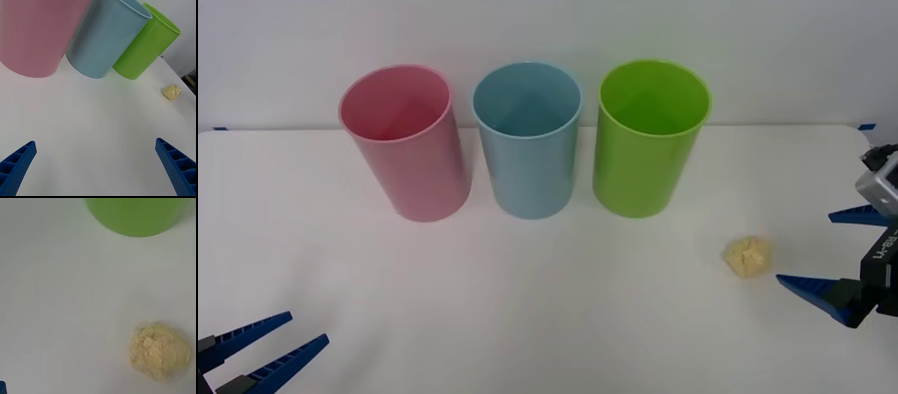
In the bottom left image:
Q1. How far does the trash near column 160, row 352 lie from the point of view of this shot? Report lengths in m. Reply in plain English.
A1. The depth is 0.297 m.

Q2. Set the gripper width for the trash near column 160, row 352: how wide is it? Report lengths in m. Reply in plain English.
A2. Around 0.067 m across.

